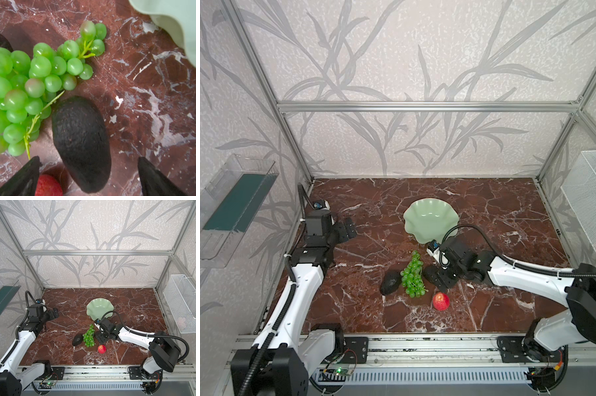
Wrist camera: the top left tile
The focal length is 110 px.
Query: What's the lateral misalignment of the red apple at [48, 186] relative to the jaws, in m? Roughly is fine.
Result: left 0.04 metres
